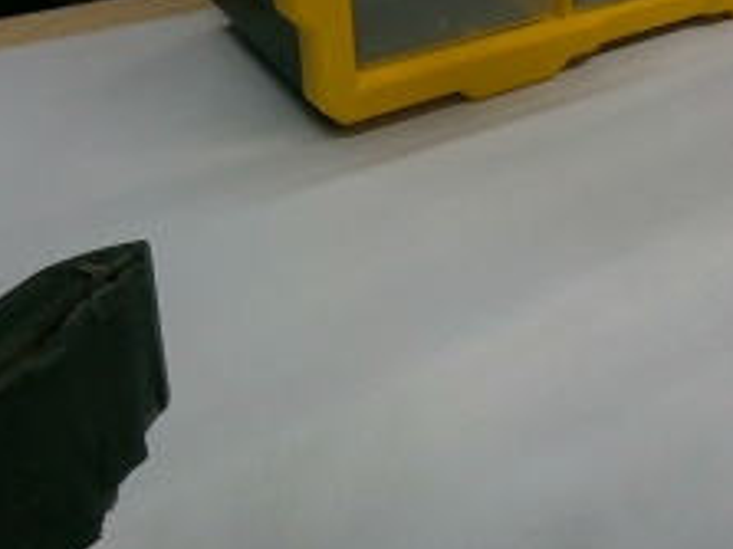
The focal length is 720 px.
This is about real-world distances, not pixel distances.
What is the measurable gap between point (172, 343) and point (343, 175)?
10.1 centimetres

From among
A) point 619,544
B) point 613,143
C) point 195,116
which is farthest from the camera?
point 195,116

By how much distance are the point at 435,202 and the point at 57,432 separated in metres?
0.217

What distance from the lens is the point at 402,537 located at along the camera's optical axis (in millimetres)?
178

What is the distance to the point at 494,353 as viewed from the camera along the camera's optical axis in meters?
0.220

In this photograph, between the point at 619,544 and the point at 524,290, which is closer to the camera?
the point at 619,544

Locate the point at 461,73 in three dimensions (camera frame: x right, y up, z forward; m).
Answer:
(0.044, 0.091, 0.319)

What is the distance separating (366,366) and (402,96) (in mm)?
142

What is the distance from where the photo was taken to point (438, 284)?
244 mm

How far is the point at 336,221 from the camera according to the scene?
0.891 feet

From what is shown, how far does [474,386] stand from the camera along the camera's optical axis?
211mm

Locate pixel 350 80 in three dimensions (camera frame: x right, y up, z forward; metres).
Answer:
(-0.006, 0.080, 0.295)

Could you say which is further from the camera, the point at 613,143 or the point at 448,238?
the point at 613,143

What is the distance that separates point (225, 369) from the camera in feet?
0.725

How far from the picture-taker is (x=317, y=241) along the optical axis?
0.865 feet

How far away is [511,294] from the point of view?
0.782 feet

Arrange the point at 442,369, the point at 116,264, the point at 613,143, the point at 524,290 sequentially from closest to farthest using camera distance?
1. the point at 116,264
2. the point at 442,369
3. the point at 524,290
4. the point at 613,143

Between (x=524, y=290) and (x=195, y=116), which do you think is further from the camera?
(x=195, y=116)

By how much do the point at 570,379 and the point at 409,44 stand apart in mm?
171

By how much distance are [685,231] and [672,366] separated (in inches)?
2.71

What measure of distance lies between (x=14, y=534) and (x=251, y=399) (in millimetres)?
146

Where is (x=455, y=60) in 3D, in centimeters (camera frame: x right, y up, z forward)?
(4.0, 9.6, 31.5)

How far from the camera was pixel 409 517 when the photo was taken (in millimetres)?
182
